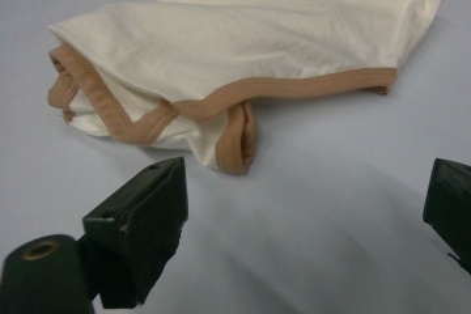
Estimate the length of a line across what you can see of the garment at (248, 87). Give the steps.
True size ≈ 18.5 cm
Endpoints: (52, 87), (390, 87)
Size in the image = 390 - 52 = 338 px
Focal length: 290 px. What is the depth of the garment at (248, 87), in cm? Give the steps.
Distance from the camera = focal length * true size / size in the image = 290 * 18.5 / 338 = 15.9 cm
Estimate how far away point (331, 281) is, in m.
0.112
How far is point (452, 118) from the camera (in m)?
0.161
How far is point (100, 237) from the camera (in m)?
0.060
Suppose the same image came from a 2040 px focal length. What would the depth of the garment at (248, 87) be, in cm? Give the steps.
Distance from the camera = focal length * true size / size in the image = 2040 * 18.5 / 338 = 111.7 cm
